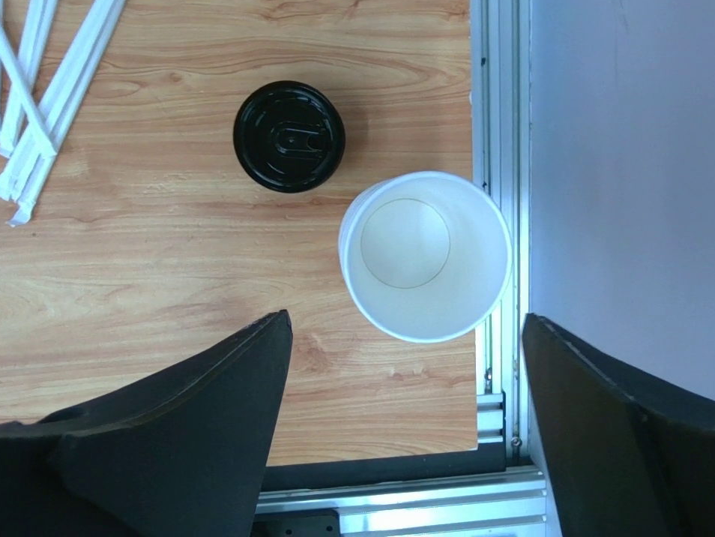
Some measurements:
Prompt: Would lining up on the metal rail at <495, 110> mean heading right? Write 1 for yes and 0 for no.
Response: 1

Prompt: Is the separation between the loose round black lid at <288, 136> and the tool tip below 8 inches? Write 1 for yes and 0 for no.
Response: 0

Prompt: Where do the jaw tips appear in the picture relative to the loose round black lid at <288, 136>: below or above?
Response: below

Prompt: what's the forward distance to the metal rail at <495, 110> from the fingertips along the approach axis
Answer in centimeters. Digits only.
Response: 31.6

